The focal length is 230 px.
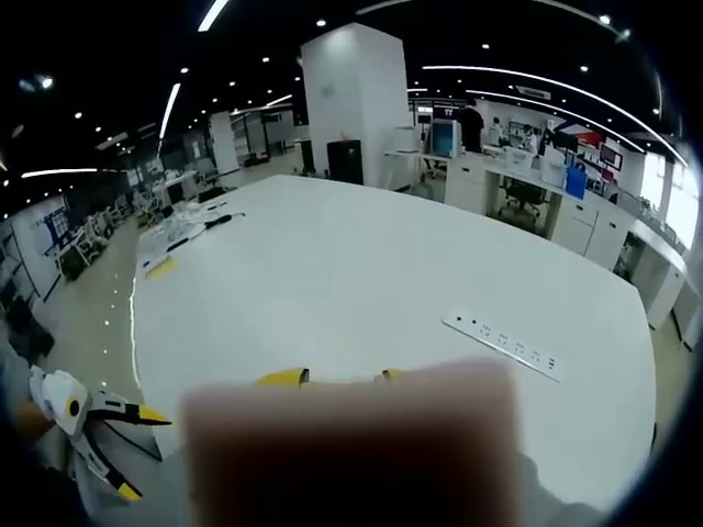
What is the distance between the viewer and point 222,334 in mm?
423

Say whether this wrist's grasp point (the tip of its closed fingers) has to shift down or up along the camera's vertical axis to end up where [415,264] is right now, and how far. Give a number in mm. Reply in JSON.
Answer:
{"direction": "up", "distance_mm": 63}

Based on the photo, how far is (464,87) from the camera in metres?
4.19

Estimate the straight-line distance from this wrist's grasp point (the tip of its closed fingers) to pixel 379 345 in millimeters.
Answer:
279

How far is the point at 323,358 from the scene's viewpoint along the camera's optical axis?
0.38 meters

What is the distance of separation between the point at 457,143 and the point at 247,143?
5637 mm

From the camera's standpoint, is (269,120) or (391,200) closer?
(391,200)

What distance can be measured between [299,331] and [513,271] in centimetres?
55.6

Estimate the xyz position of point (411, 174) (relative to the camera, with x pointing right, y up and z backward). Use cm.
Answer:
(86.8, 132.1, -303.9)

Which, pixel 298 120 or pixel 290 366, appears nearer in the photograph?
pixel 290 366

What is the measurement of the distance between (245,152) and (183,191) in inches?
90.84

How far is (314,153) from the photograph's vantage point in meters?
2.92

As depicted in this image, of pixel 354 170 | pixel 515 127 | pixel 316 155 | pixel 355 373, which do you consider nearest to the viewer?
pixel 355 373

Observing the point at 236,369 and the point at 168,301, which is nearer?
the point at 236,369

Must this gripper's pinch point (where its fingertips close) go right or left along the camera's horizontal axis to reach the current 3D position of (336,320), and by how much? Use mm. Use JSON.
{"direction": "left", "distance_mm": 37}

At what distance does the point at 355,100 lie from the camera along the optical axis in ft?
7.08

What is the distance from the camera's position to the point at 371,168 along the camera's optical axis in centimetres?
257.7

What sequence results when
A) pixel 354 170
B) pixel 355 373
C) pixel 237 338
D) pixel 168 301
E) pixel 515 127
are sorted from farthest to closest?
pixel 515 127, pixel 354 170, pixel 168 301, pixel 237 338, pixel 355 373

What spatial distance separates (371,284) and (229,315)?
1.103 ft

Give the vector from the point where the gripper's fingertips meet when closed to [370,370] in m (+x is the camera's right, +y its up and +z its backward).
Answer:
(0.022, -0.112, -0.222)

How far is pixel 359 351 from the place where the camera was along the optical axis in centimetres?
38.3

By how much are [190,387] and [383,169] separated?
2857mm

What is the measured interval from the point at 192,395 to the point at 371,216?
2.537ft

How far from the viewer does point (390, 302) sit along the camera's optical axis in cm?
47.7

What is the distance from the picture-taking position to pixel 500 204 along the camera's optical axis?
8.759 ft

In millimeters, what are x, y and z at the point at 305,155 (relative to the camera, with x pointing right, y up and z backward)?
(-661, 1682, -3178)

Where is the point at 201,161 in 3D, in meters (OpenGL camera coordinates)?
(-3.546, 2.520, -4.333)
